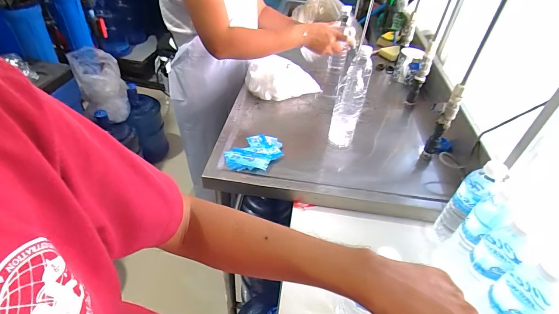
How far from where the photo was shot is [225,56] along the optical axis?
83.1 cm

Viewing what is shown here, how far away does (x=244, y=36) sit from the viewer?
32.21 inches

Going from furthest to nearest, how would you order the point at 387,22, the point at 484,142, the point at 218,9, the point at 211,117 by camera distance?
the point at 387,22 → the point at 211,117 → the point at 218,9 → the point at 484,142

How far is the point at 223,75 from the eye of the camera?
99.2 cm

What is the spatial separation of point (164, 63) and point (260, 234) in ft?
2.812

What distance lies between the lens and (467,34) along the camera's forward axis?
116.4 cm

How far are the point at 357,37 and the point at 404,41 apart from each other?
0.315 metres

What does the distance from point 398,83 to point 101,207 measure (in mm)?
1038

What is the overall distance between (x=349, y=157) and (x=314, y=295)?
0.358m

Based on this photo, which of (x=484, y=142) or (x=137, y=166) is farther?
(x=484, y=142)

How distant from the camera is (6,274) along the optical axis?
16.3cm

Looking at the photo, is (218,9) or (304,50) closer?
(218,9)

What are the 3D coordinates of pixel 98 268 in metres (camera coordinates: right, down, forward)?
(-0.151, 0.093, 0.259)

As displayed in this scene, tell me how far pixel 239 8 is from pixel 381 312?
109.7cm

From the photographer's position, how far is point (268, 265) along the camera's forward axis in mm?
321

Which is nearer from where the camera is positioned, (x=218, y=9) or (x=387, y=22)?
(x=218, y=9)

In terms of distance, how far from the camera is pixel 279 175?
2.319ft

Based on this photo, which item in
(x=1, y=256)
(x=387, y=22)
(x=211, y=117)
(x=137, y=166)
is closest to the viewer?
(x=1, y=256)

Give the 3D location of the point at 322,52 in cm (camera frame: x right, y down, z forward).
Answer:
(12.1, -29.0, 86.5)

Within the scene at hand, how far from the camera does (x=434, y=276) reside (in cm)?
29.9

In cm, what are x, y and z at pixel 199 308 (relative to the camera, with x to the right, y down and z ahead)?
(-40.4, 76.3, 157.0)

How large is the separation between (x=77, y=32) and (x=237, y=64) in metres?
0.919

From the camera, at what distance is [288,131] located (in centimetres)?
85.6
